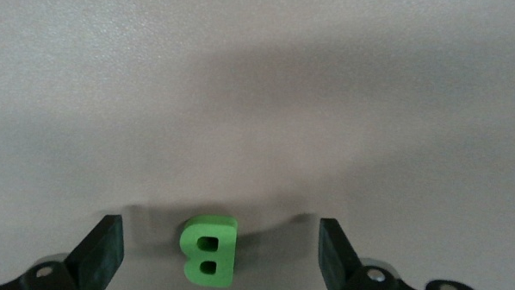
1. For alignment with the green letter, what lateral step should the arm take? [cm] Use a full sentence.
The arm's lateral step to align the jaws with the green letter is 0.5 cm left.
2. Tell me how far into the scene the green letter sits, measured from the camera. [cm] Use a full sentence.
Measured from the camera, the green letter is 15.4 cm away.
